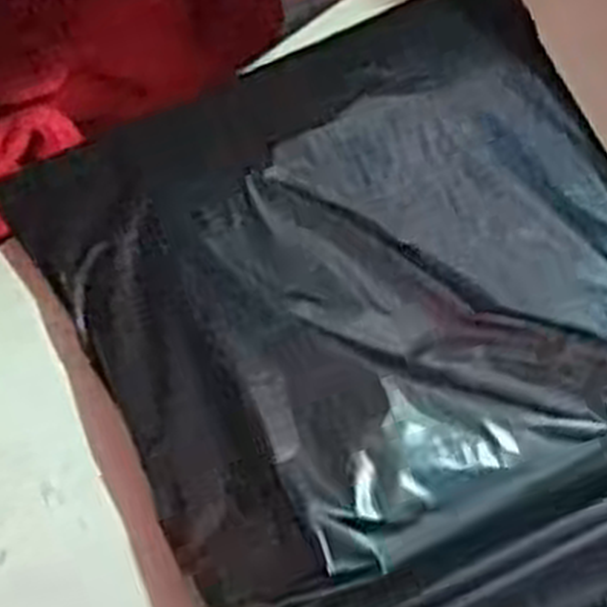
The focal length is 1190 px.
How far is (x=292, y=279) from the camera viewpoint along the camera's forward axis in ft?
1.789

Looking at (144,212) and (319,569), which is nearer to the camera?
(319,569)

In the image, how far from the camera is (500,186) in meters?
0.572

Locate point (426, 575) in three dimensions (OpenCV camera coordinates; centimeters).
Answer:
(5.4, 11.8, 50.8)

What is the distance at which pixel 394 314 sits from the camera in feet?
1.769

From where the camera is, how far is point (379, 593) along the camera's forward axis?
50.2 cm

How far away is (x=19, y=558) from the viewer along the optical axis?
576mm

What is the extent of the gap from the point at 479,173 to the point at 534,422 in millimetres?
125

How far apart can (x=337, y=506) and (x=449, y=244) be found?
136 millimetres

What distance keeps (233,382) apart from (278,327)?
0.105 feet

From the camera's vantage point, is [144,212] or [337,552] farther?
[144,212]

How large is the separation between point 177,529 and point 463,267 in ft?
0.588

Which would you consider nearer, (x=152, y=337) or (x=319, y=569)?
(x=319, y=569)

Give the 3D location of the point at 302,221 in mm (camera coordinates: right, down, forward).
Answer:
(0, -37, 557)

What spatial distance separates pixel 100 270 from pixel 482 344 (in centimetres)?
18.3

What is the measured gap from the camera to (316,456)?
513 mm

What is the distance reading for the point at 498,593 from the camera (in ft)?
1.683

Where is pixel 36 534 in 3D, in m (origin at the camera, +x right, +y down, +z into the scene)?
(-0.130, 0.113, 0.577)

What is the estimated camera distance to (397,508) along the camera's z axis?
511mm

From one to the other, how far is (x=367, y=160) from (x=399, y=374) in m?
0.109

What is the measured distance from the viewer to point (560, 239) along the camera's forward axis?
56.2 cm
